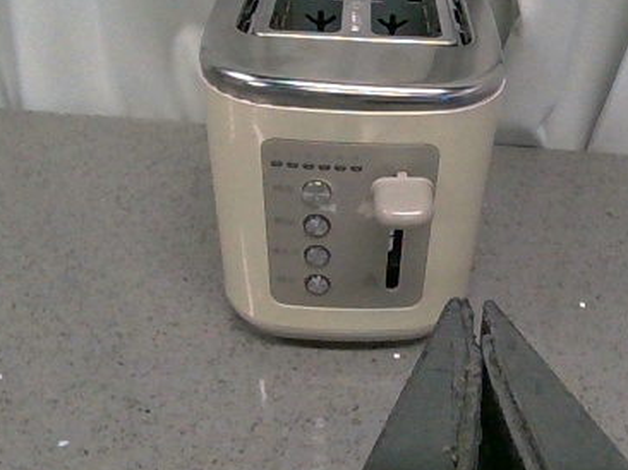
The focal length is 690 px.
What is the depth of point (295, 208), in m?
0.34
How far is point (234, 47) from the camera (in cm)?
32.3
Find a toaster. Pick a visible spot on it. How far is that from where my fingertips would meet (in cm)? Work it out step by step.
Where the fingertips would meet: at (468, 321), depth: about 10.2 cm
Toaster: at (393, 174), depth: about 32.7 cm
Forward = object depth - fingertip depth = 32.7 - 10.2 = 22.5 cm
Right of the fingertips: about -1.3 cm
Down from the fingertips: about -2.9 cm
Distance = sqrt(forward^2 + right^2 + down^2) = sqrt(22.5^2 + (-1.3)^2 + (-2.9)^2) = 22.7 cm
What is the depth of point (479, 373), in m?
0.08
